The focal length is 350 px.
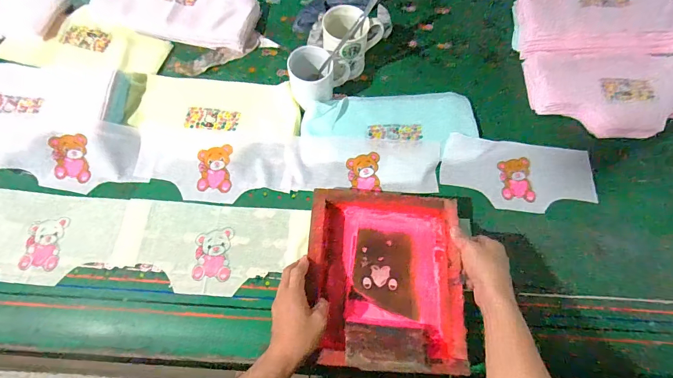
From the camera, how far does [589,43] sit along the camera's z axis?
69.8cm

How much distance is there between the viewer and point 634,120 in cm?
64.1

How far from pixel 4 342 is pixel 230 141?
1.481ft

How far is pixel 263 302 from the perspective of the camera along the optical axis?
0.56m

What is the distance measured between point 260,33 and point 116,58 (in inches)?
11.39

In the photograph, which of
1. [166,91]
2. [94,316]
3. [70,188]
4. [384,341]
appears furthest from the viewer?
[166,91]

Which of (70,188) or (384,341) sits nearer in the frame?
(384,341)

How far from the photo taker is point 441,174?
635 mm

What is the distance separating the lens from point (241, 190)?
0.62 metres

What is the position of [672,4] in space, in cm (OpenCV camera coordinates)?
(65.2, -35.9, 67.5)

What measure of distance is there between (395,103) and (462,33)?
26.2 centimetres

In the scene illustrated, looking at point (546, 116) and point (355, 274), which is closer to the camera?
point (355, 274)

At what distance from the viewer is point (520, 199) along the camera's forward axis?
0.62 meters

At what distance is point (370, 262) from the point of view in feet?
1.90

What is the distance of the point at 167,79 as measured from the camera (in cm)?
69.0

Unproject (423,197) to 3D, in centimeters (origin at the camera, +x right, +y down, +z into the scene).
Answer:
(14.7, 1.4, 58.6)

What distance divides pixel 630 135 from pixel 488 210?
31.8cm

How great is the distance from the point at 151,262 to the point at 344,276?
318 mm

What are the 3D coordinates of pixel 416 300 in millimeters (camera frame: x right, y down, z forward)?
(131, 182, 564)

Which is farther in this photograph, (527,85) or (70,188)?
(527,85)

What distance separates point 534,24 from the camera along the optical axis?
676mm

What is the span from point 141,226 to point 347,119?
408mm

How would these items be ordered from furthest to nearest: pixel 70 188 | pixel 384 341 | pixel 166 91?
pixel 166 91, pixel 70 188, pixel 384 341
